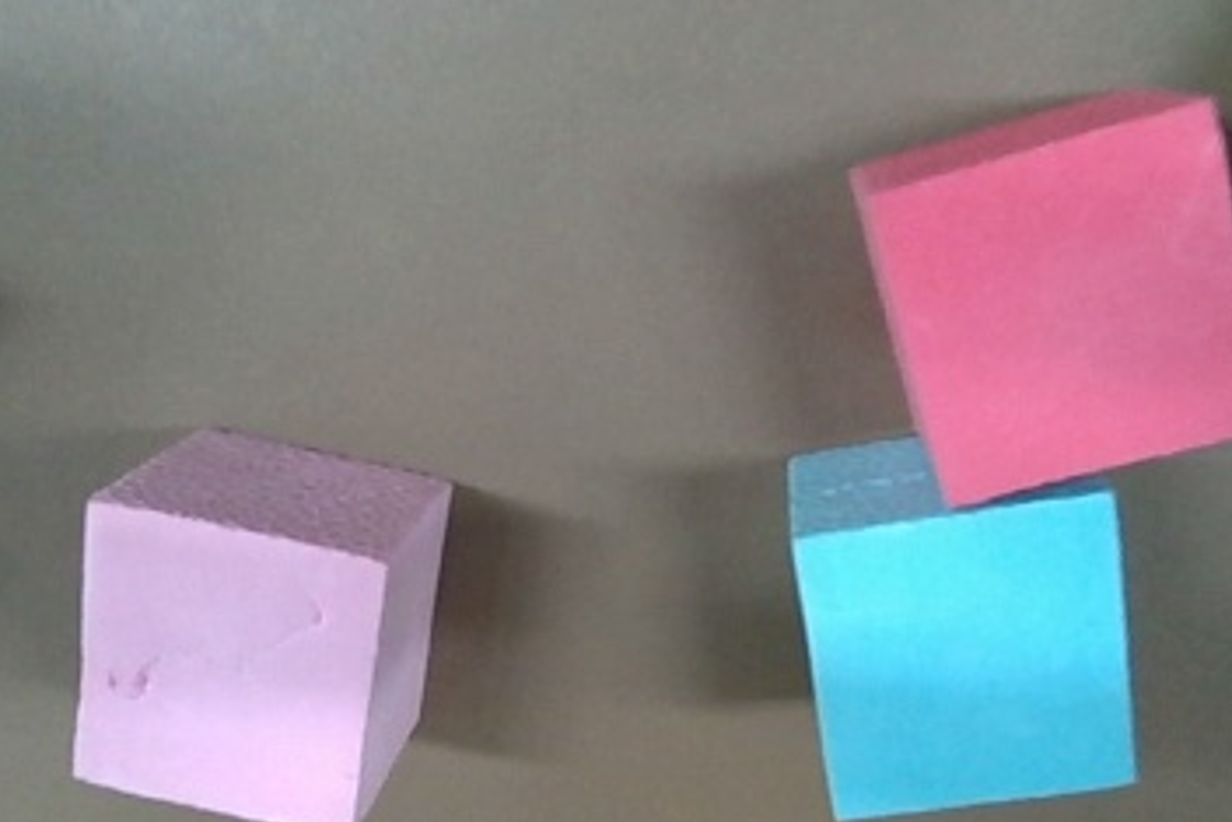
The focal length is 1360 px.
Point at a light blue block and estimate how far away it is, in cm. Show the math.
Location: (964, 631)
Edges: (810, 637), (1120, 601)
Size in pixels = √((1120 - 810)² + (637 - 601)²) = 312 px
True size ≈ 5.8 cm
Distance from the camera = focal length · true size / size in pixels = 1360 · 5.8 / 312 = 25.3 cm
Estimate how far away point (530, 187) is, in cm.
29.8
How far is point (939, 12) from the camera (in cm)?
28.0
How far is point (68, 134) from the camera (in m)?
0.303
